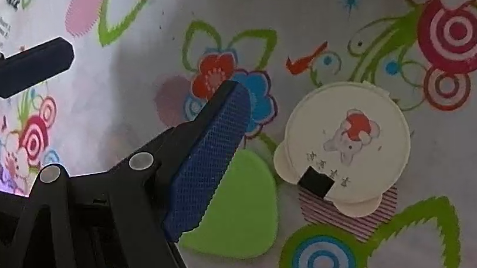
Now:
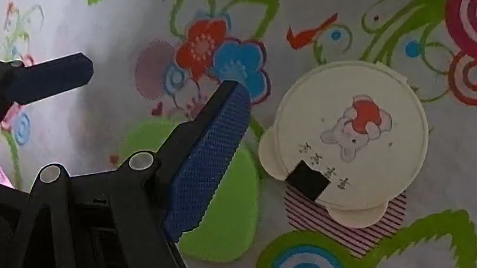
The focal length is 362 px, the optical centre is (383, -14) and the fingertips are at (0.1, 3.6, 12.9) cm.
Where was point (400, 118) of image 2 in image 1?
[385, 126]
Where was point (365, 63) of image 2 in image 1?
[353, 82]
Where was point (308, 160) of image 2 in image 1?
[315, 166]
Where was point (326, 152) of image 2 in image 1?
[329, 158]
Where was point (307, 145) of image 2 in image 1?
[313, 154]
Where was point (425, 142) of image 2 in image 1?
[408, 144]
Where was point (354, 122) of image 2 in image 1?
[349, 131]
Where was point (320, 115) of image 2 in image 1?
[321, 128]
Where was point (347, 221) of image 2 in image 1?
[350, 212]
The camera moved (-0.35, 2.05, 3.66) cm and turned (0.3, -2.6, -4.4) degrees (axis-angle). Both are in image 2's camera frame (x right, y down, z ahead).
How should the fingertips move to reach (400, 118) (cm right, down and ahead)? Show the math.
Same point in image 1: (385, 126)
Lens distortion: too large to triangulate
Estimated depth ≈ 16.3 cm
Right of the camera ≈ 0.8 cm
Down from the camera ≈ 6.2 cm
Offset = (right, down, depth) − fingertips = (0.8, 6.2, 16.3) − (0.1, 3.6, 12.9) = (0.7, 2.6, 3.4) cm
Between the fingers? no
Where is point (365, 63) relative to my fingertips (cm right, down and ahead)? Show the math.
Same point in image 1: (353, 82)
Lens distortion: too large to triangulate
Estimated depth ≈ 17.8 cm
Right of the camera = (x − centre x) × depth ÷ focal length = (365 − 383) × 17.8 ÷ 362 = -0.9 cm
Down from the camera = (y − centre y) × depth ÷ focal length = (63 − (-14)) × 17.8 ÷ 362 = 3.8 cm
Offset = (right, down, depth) − fingertips = (-0.9, 3.8, 17.8) − (0.1, 3.6, 12.9) = (-1.0, 0.2, 4.9) cm
Between the fingers? no
